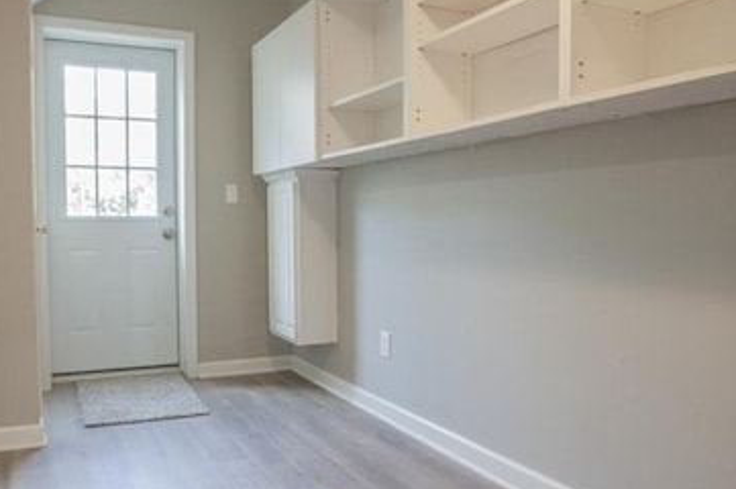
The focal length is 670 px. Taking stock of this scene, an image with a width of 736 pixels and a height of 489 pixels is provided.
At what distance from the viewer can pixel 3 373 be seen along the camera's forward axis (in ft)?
8.86

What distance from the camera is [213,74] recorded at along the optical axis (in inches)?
161

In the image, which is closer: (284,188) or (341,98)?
(341,98)

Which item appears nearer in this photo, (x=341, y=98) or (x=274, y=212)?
(x=341, y=98)

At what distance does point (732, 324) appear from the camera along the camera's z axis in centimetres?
170

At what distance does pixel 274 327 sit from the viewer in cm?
394

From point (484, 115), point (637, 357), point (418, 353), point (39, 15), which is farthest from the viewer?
point (39, 15)

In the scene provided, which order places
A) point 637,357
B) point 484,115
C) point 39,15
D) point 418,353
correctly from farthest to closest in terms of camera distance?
point 39,15 > point 418,353 > point 484,115 > point 637,357

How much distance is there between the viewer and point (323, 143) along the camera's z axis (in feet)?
10.4

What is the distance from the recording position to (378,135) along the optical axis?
10.7 feet

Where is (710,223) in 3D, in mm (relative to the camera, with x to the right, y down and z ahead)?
(847, -49, 1752)

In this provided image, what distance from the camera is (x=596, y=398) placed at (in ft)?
6.79

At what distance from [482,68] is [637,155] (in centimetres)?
75

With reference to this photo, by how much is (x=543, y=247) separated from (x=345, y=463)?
1142mm

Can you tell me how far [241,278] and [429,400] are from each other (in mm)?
1761

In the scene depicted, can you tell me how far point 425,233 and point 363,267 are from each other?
1.90 ft

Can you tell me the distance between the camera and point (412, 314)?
2.98 meters

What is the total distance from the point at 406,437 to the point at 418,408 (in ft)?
0.47

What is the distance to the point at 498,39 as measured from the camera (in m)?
2.33

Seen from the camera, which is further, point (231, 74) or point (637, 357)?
point (231, 74)

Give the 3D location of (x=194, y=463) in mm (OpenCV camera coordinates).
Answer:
(-696, 878, 2590)

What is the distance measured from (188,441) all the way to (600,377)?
1.75 meters

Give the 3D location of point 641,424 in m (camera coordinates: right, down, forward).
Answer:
(0.76, 0.51, 1.93)
